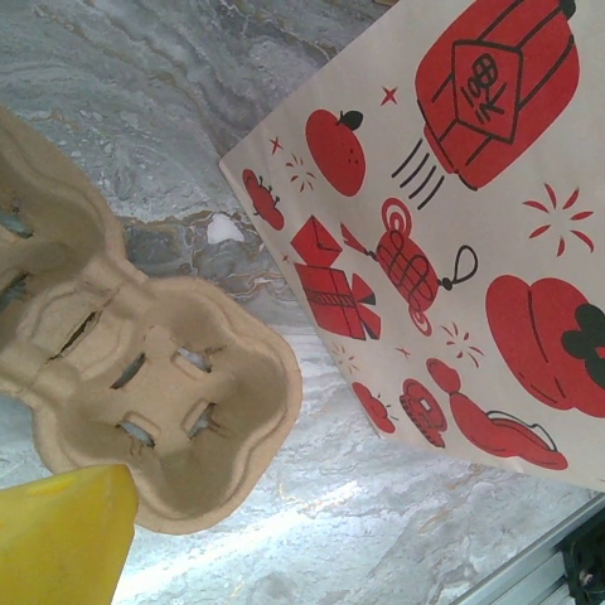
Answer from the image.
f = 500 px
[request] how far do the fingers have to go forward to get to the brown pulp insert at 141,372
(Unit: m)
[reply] Close to 0.143 m.
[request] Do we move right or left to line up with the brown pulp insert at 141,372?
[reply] Looks like left.
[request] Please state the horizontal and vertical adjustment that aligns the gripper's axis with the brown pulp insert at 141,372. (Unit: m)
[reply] It's 0.122 m to the left and 0.070 m down in the gripper's frame.
